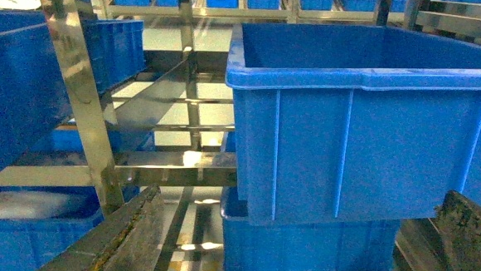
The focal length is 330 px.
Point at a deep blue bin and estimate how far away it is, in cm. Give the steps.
Pixel: (325, 248)
Endpoints: (223, 230), (391, 258)
Size in the image = sqrt((391 - 223)^2 + (258 - 230)^2) = 170 px
Actual size: about 39.7 cm
Depth = focal length * actual size / size in the image = 330 * 39.7 / 170 = 77.1 cm
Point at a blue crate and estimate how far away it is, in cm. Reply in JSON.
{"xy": [390, 123], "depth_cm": 31.5}
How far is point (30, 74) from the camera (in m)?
0.490
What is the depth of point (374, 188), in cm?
34.7
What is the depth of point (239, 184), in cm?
36.4
